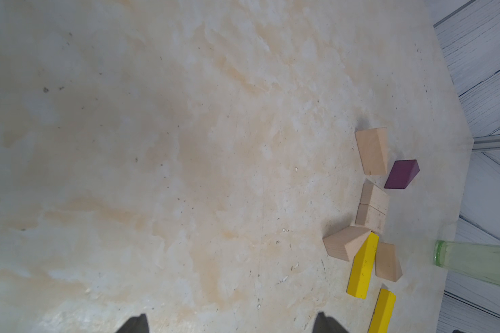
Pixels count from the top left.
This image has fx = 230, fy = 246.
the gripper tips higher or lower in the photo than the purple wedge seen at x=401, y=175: lower
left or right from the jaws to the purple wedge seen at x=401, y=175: right
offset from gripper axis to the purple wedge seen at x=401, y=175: right 28.8 cm, down 5.3 cm
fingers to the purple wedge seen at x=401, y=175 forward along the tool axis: 27.5 cm
